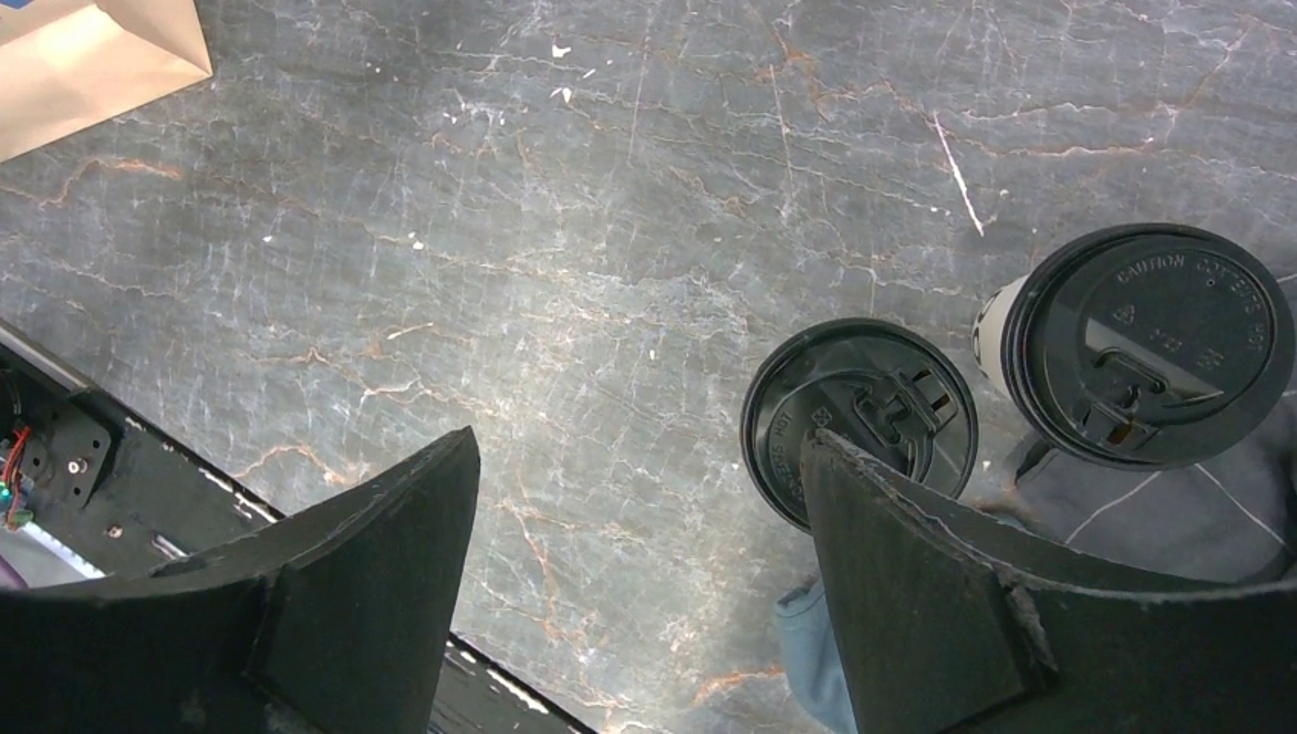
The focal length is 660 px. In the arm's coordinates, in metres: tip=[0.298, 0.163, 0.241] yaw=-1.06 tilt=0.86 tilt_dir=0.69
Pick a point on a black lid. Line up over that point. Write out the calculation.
Black lid: at (857, 381)
Going straight down, the gripper lands at: (725, 378)
Gap right in the image: about 0.059 m
Gap up in the image: about 0.007 m
Image right, in the arm's axes = (cos(yaw), sin(yaw)) = (cos(-1.06), sin(-1.06)) = (0.489, -0.872)
Image up, in the arm's axes = (-sin(yaw), cos(yaw)) = (0.872, 0.489)
Move = gap right * image right + gap up * image up = 0.059 * (0.489, -0.872) + 0.007 * (0.872, 0.489) = (0.035, -0.048) m
New position = tip + move = (0.298, 0.163) + (0.035, -0.048) = (0.333, 0.115) m
Distance to move = sqrt(0.035^2 + (-0.048)^2) = 0.059 m
Lined up before moving (within 0.02 m)? 0.059 >= 0.02, so no
